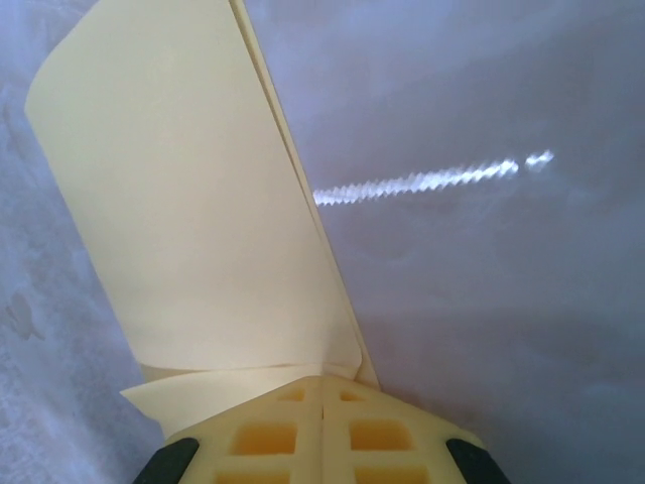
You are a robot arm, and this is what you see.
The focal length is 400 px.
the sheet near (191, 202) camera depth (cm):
10.4
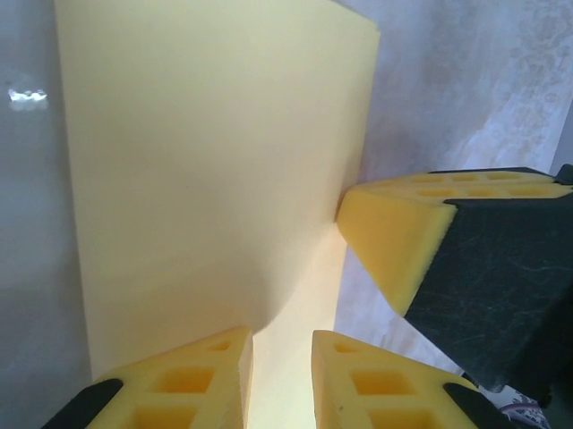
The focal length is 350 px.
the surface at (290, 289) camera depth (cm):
11.7
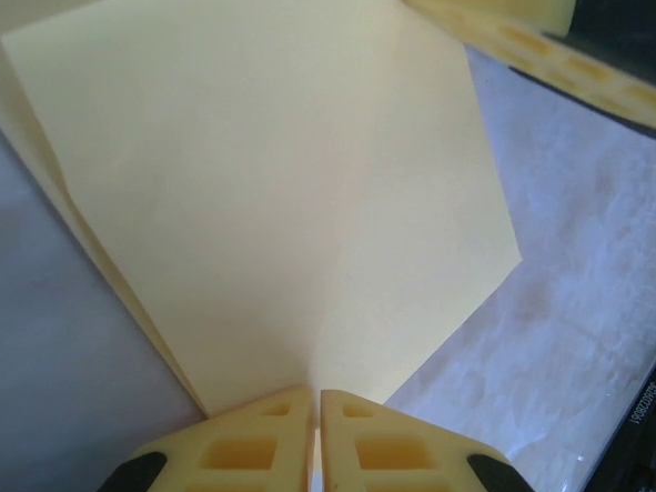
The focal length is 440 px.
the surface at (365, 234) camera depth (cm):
9.7
